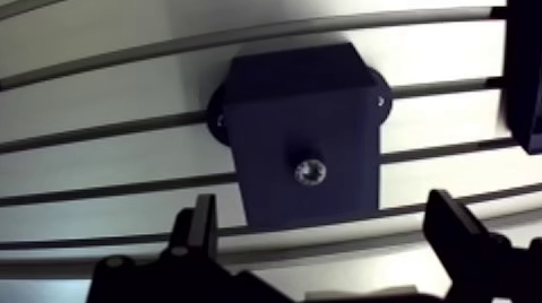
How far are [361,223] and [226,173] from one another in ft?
0.37

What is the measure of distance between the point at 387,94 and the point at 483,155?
104mm

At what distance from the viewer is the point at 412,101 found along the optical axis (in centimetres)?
27.9

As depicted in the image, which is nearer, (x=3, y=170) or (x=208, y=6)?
(x=208, y=6)

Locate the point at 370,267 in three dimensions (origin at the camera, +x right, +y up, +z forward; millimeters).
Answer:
(83, -96, 346)

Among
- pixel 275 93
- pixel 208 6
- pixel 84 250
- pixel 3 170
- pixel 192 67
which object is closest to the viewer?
pixel 275 93

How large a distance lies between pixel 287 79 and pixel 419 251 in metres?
0.20

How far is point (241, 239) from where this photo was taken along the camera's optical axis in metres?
0.34

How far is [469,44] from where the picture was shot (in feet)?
0.85

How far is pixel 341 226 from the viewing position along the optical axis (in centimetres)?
33.6

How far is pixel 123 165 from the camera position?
11.83 inches

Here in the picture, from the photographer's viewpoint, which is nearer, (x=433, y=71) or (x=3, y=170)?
(x=433, y=71)

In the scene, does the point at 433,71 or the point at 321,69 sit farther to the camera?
the point at 433,71

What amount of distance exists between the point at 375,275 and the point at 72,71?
0.28 m

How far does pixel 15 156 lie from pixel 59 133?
0.04 m

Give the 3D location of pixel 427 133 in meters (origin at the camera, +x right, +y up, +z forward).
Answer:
(0.110, 0.012, 0.292)

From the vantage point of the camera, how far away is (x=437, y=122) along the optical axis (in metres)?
0.29

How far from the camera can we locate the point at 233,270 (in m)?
0.34

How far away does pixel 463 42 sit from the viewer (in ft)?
0.85

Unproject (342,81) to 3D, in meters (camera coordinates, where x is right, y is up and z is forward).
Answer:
(0.035, 0.034, 0.207)

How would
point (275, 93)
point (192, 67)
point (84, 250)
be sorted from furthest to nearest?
point (84, 250), point (192, 67), point (275, 93)

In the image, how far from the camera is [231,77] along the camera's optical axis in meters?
0.23

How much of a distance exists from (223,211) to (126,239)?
9.2 cm
